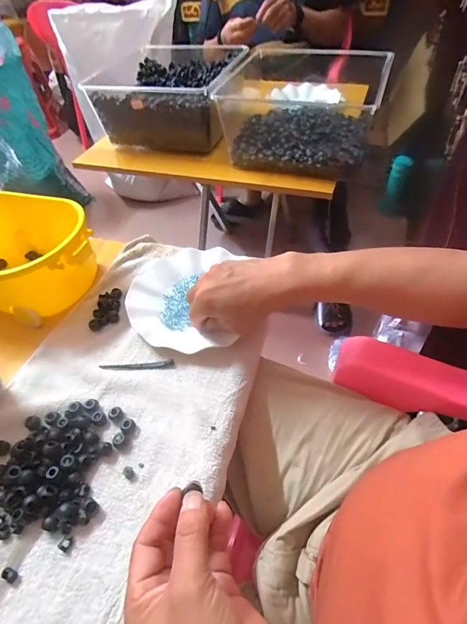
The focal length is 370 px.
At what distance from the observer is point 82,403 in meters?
0.41

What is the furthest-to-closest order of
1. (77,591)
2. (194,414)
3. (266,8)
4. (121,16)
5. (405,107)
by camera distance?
(405,107) → (121,16) → (266,8) → (194,414) → (77,591)

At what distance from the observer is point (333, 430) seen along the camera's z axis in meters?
0.42

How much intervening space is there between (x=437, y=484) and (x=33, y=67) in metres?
2.68

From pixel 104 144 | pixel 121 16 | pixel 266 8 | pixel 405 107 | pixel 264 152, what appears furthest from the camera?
pixel 405 107

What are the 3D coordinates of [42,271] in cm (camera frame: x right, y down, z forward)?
(-23.2, -4.9, 44.6)

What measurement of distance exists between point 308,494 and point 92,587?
223 mm

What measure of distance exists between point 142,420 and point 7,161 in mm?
1447

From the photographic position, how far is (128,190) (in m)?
1.64

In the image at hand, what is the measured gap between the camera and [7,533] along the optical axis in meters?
0.34

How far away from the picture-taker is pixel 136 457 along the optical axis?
1.226 ft

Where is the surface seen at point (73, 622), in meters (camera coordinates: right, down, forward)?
(-0.126, 0.246, 0.291)

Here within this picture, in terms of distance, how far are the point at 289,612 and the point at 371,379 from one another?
0.25 metres

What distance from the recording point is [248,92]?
1.05 meters

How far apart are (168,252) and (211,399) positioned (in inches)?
11.02

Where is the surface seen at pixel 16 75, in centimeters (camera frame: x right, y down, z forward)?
(-72.5, -78.6, 122.4)

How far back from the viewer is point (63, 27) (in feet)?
3.80

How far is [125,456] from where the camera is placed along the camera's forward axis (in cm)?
37.7

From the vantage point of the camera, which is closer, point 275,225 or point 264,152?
point 264,152

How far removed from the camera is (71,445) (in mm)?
373

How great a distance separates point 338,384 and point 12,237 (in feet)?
1.77

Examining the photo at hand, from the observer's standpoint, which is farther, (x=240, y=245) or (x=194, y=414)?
(x=240, y=245)

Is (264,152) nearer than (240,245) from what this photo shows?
Yes
